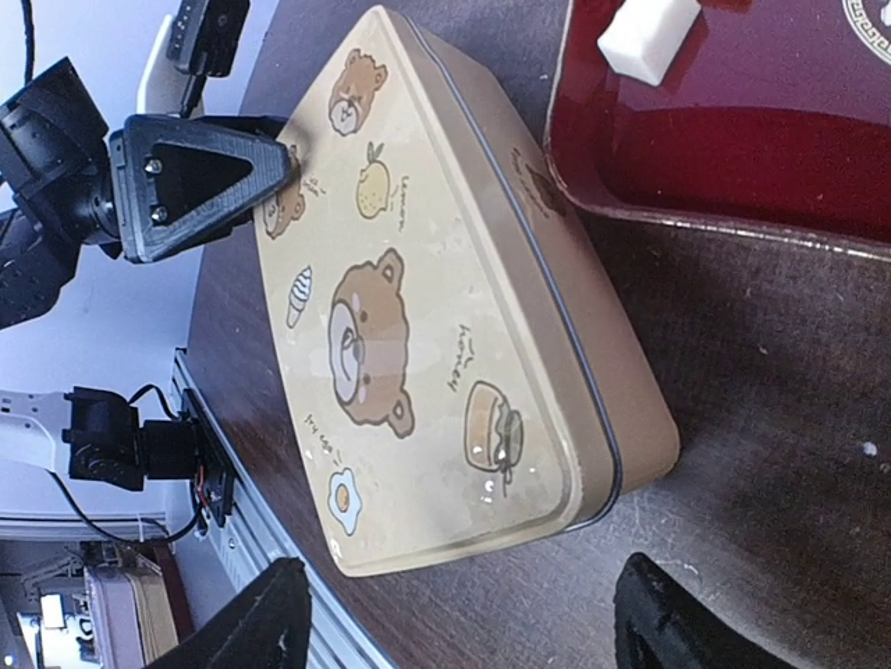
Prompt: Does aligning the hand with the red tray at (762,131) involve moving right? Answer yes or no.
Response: Yes

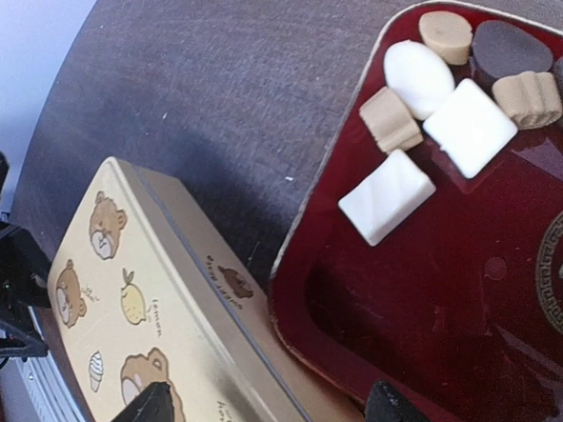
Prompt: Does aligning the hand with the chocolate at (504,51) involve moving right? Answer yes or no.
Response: Yes

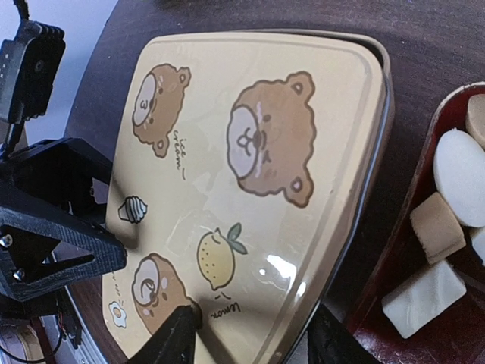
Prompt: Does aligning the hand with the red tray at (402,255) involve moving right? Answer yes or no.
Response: Yes

